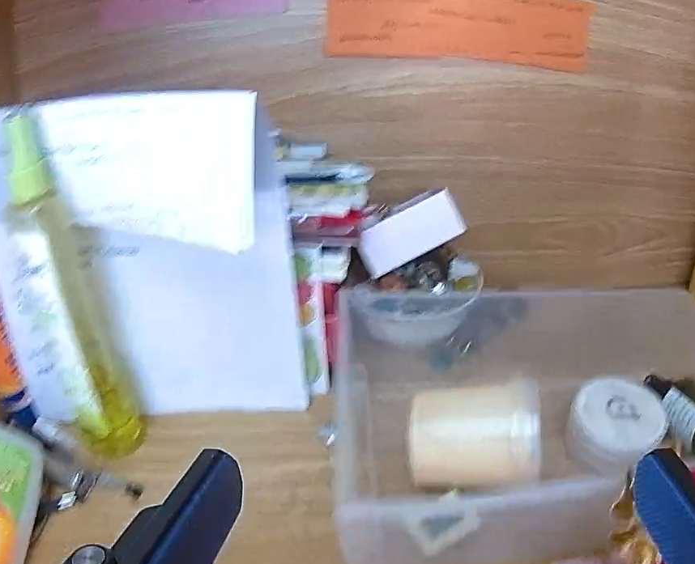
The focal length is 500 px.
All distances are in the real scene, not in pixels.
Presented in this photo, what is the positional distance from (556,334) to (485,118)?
0.18m

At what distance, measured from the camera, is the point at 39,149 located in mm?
218

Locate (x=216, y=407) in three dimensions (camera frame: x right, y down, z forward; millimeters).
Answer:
(-94, 85, 334)

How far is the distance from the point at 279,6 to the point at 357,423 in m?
0.29

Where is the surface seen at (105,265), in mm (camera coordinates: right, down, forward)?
(-150, -12, 283)

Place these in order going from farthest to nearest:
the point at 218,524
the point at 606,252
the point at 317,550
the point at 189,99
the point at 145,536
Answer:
the point at 606,252 > the point at 317,550 > the point at 189,99 > the point at 218,524 > the point at 145,536

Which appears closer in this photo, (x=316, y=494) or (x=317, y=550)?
(x=317, y=550)

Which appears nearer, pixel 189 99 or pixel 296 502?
pixel 189 99

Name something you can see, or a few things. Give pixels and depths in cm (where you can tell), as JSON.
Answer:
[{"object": "yellow bottle", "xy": [58, 286], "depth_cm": 23.8}, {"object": "cream jar", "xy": [475, 432], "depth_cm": 23.0}, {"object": "clear plastic bin", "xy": [519, 527]}, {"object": "white round tub", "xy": [617, 424], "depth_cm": 25.8}]

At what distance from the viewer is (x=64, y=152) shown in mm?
222

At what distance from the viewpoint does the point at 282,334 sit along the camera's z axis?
0.31 metres

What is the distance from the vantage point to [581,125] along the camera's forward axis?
1.235ft

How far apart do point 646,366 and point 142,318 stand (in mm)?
371

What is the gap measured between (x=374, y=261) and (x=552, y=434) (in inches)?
6.64

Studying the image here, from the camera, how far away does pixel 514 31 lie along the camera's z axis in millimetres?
338

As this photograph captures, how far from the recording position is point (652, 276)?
1.478 feet

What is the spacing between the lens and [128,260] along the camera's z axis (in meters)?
0.28

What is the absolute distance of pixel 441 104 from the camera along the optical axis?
368 millimetres
